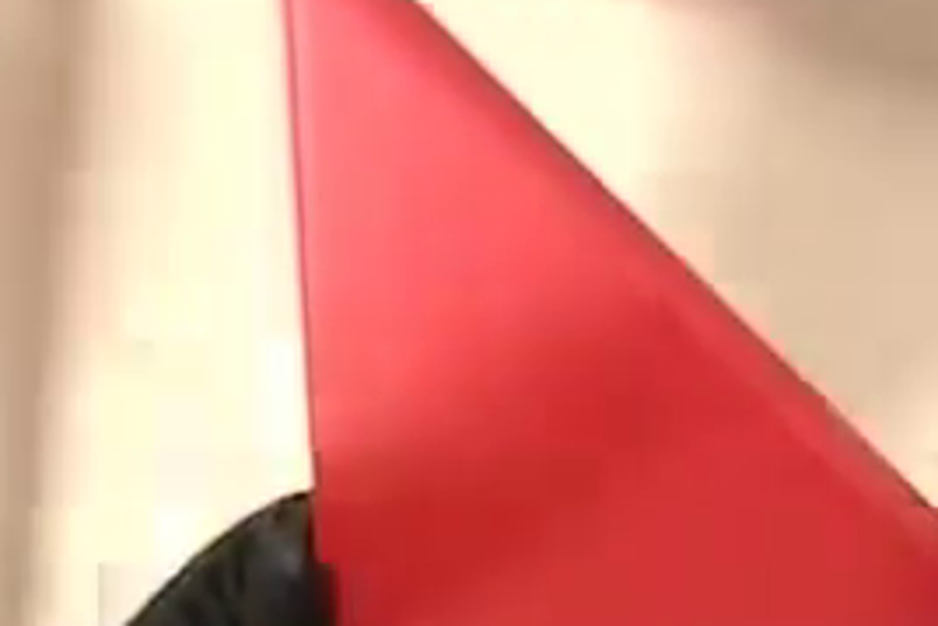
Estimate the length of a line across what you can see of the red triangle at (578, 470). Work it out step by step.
Physical size ≈ 3.9 cm
Edges: (316, 489), (868, 449)
Size in the image = √((868 − 316)² + (489 − 449)²) = 553 px
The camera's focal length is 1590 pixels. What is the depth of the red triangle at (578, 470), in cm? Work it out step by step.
Distance = focal length × physical size / size in the image = 1590 × 3.9 / 553 = 11.2 cm
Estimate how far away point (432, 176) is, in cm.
9.9
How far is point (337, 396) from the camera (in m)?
0.107
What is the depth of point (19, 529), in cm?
18.0
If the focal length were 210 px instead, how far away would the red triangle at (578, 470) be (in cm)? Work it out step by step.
Distance = focal length × physical size / size in the image = 210 × 3.9 / 553 = 1.5 cm
